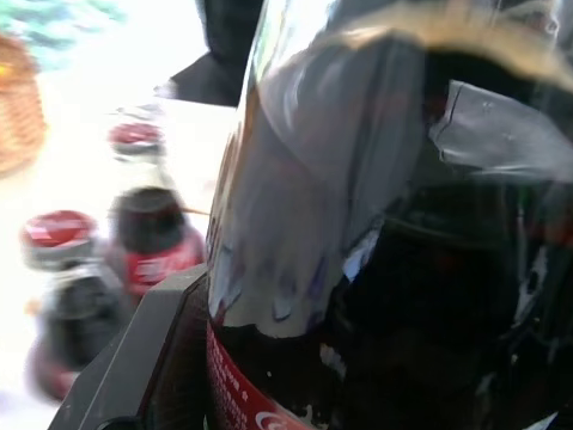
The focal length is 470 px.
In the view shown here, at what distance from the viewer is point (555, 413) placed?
59 millimetres

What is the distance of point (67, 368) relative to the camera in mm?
221

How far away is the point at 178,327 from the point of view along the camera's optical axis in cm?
6.8

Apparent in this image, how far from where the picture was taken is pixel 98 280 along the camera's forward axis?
0.217 meters

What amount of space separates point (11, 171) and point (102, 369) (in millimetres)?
535

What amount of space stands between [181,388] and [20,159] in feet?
1.754

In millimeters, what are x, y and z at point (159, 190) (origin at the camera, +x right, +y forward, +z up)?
(-73, 275, 14)

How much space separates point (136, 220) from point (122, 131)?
50 millimetres

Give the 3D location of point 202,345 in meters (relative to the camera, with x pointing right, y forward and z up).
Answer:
(-0.013, 0.072, -0.020)

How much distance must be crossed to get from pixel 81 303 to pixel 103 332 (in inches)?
0.69

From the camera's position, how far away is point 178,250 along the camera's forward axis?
0.287m

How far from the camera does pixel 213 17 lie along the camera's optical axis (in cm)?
83.5

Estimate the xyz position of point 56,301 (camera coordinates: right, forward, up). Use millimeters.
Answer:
(-100, 207, -38)

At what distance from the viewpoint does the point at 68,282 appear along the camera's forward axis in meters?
0.203

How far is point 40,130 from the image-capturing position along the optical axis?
0.538m

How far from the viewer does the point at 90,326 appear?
21.7 cm
